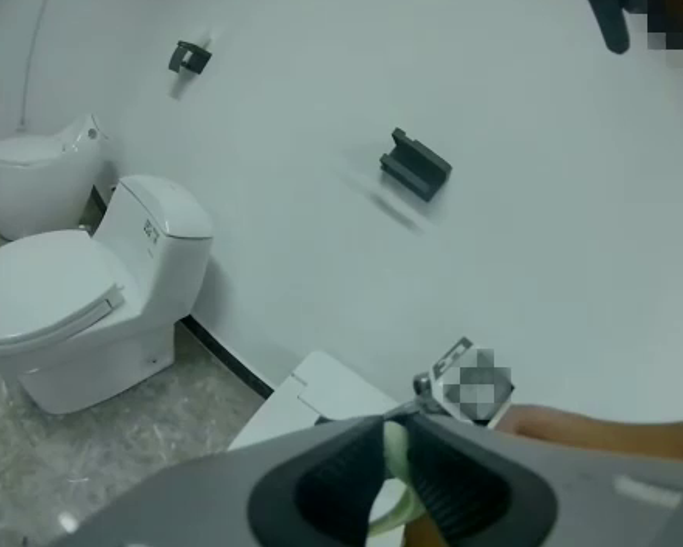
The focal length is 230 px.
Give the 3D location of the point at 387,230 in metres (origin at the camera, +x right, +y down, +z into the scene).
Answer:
(0.131, -0.128, 0.665)

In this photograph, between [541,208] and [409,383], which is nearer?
[541,208]

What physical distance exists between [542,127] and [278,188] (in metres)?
0.82

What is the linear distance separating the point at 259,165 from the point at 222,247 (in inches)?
13.27

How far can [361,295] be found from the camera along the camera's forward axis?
72.4 centimetres

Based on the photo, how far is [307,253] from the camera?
2.523 feet

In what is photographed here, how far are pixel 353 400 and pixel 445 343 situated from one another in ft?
1.07

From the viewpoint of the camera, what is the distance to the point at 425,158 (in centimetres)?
52.4

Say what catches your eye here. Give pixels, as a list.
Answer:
- toilet brush (397, 447)

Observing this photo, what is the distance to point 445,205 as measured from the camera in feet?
1.95

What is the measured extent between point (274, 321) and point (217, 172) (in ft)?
1.99

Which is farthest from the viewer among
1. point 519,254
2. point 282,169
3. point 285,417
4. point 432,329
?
point 282,169

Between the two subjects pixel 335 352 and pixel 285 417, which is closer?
pixel 285 417

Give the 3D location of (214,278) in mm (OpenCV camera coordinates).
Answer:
(-522, 11, 944)

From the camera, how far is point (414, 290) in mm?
661

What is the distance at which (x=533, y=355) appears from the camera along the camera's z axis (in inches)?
21.38

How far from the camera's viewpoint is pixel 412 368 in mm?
699

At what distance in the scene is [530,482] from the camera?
1.19 inches
